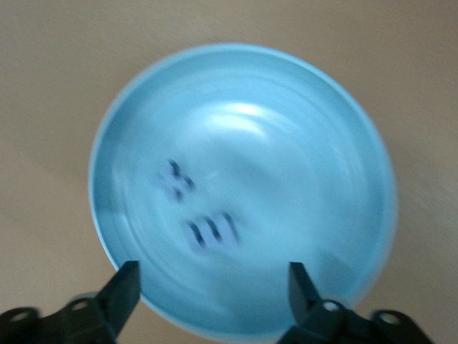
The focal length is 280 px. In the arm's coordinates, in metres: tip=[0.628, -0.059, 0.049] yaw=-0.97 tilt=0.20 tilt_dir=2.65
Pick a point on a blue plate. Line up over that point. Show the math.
Blue plate: pixel (358, 122)
Going straight down, the gripper lands at: (228, 247)
Gap right in the picture ≈ 0.082 m
Gap up in the picture ≈ 0.091 m
Picture right, in the arm's axes = (cos(yaw), sin(yaw)) = (cos(-0.97), sin(-0.97)) = (0.565, -0.825)
Picture up, in the arm's axes = (-sin(yaw), cos(yaw)) = (0.825, 0.565)
Move = gap right × picture right + gap up × picture up = 0.082 × (0.565, -0.825) + 0.091 × (0.825, 0.565) = (0.121, -0.016) m
Target = tip + move = (0.628, -0.059) + (0.121, -0.016) = (0.749, -0.075) m
Distance to move = √(0.121² + (-0.016)²) = 0.122 m
Lined up already (within 0.02 m)? 0.122 ≥ 0.02, so no
